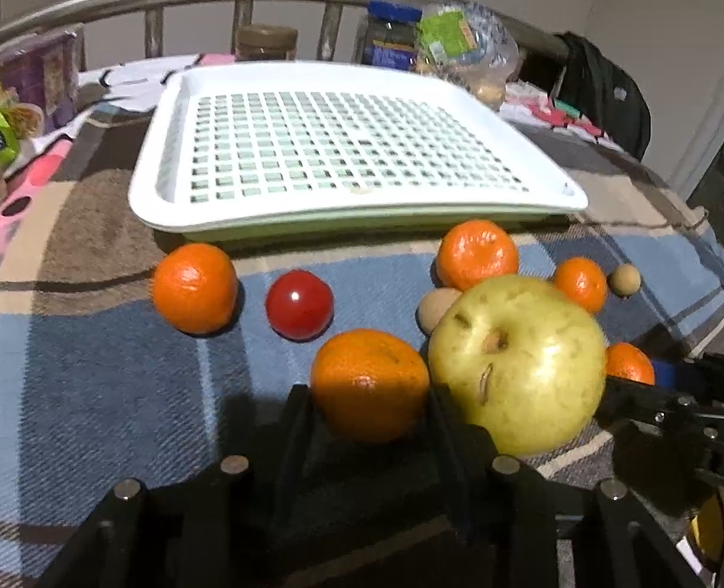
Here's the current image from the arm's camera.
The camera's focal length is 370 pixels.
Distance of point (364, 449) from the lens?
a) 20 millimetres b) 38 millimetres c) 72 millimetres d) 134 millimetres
d

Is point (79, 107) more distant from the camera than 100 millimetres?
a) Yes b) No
a

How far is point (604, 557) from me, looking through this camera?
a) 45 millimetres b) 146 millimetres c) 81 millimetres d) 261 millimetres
a

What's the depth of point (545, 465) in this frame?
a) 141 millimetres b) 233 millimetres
a

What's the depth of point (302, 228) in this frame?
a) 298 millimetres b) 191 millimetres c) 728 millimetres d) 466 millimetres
b

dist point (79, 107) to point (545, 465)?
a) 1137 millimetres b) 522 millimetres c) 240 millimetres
b

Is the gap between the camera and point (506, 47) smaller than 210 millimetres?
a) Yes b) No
b

